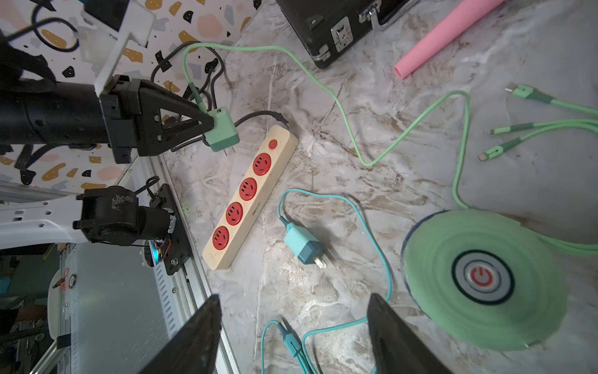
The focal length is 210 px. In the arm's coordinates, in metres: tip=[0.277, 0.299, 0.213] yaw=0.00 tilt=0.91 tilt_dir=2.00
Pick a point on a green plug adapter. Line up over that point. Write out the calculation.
Green plug adapter: pixel (223, 130)
Where the gripper would land: (371, 280)
Gap right in the picture ≈ -0.152 m
Gap up in the picture ≈ 0.175 m
Picture right, in the arm's axes = (cos(yaw), sin(yaw)) = (cos(0.00), sin(0.00)) = (1.000, 0.000)
Picture up, in the arm's axes = (-sin(yaw), cos(yaw)) = (0.000, 1.000)
Move = gap right · picture right + gap up · picture up = -0.152 · (1.000, 0.000) + 0.175 · (0.000, 1.000) = (-0.152, 0.175) m
New position = tip + move = (0.277, 0.299) + (-0.152, 0.175) = (0.125, 0.474) m
Length of the move = √((-0.152)² + 0.175²) = 0.232 m
Already lined up (within 0.02 m)? 0.232 ≥ 0.02, so no
